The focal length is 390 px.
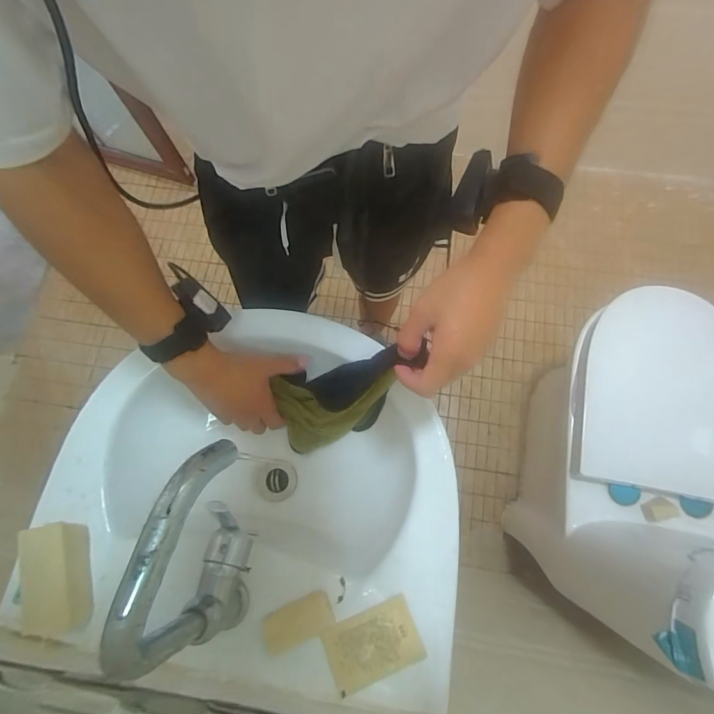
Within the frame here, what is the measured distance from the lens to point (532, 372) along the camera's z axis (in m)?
1.294

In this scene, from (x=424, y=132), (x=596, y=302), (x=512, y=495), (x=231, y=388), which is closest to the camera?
(x=424, y=132)

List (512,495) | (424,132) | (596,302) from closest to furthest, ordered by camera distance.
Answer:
1. (424,132)
2. (512,495)
3. (596,302)

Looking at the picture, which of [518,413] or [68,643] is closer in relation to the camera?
[68,643]

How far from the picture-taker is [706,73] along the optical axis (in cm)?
117.8

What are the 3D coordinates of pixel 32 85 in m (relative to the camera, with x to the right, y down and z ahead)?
(-0.202, -0.169, 0.250)

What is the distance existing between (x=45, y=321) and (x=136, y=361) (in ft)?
4.618

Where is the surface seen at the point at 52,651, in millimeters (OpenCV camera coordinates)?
(-330, 319, 423)

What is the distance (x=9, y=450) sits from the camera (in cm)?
140.4

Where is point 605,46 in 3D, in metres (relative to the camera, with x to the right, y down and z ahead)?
(0.179, -0.222, 0.277)

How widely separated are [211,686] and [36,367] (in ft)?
4.661

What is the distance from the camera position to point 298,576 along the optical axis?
46.0 cm

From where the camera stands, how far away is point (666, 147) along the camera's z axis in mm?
1393

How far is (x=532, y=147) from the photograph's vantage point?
30.8 cm

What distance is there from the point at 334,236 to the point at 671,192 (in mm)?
1614

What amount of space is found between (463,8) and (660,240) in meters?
1.655

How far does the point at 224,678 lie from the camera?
0.402m

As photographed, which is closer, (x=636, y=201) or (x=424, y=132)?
(x=424, y=132)

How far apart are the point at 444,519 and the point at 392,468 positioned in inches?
3.60

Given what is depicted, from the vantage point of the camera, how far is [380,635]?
0.410m

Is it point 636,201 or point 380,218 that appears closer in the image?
point 380,218

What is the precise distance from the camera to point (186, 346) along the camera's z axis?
44.2 cm

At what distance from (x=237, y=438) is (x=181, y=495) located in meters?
0.332
